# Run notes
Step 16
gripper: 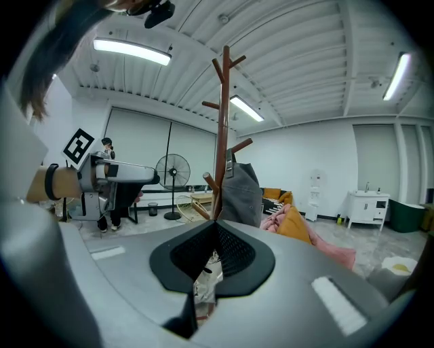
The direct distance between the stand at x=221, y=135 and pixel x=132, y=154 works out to 9.4 feet.
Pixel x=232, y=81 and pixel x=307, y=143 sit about 8.2 feet from each other.
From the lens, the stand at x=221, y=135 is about 1.0 feet away.
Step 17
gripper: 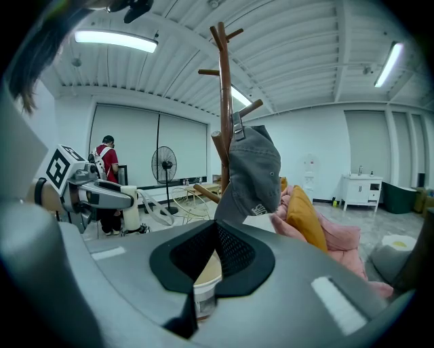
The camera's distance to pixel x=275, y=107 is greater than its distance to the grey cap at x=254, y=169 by 8.1 feet.
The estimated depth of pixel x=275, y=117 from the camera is 9.2 feet.
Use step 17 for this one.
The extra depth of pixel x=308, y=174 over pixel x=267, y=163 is 6.3 feet.
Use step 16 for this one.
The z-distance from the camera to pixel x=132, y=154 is 6.9 feet.
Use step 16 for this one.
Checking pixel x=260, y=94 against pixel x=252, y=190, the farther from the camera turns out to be pixel x=260, y=94.
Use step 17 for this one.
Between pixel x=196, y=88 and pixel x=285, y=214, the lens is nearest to pixel x=285, y=214.
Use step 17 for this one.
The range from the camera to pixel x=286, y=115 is 8.3 feet.
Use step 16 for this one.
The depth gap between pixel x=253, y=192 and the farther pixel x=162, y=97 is 6.1 feet.
